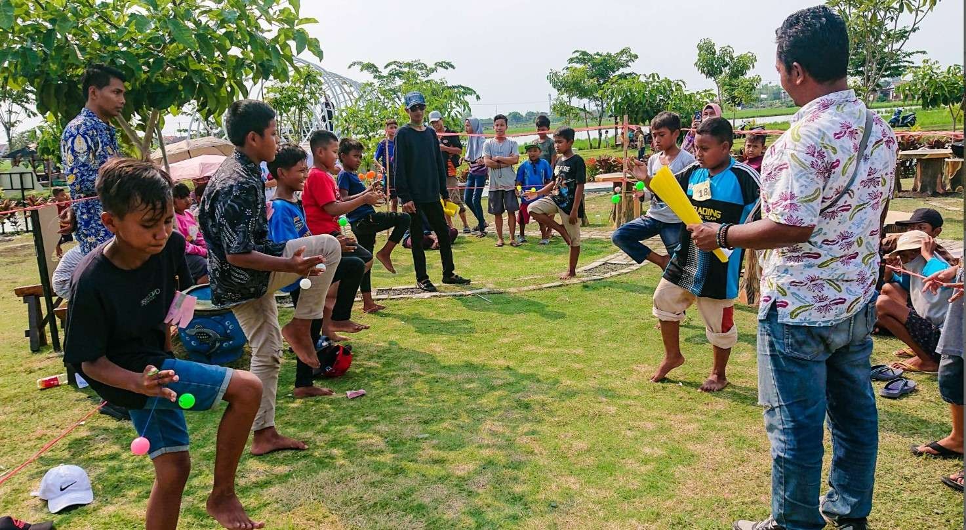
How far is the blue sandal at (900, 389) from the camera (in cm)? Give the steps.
Endpoints: (879, 395), (915, 382)
Actual size ≈ 23.9 cm
Size in the image = √((915 − 879)² + (395 − 382)²) = 38 px
Focal length ≈ 690 px
Depth = focal length × actual size / size in the image = 690 × 23.9 / 38 = 434.0 cm
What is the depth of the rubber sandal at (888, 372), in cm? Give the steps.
Endpoints: (870, 371), (903, 373)
Actual size ≈ 21.9 cm
Size in the image = √((903 − 870)² + (373 − 371)²) = 33 px
Depth = focal length × actual size / size in the image = 690 × 21.9 / 33 = 457.9 cm
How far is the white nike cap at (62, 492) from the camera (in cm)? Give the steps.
Endpoints: (31, 494), (93, 493)
Actual size ≈ 30.1 cm
Size in the image = √((93 − 31)² + (494 − 493)²) = 62 px
Depth = focal length × actual size / size in the image = 690 × 30.1 / 62 = 335.0 cm
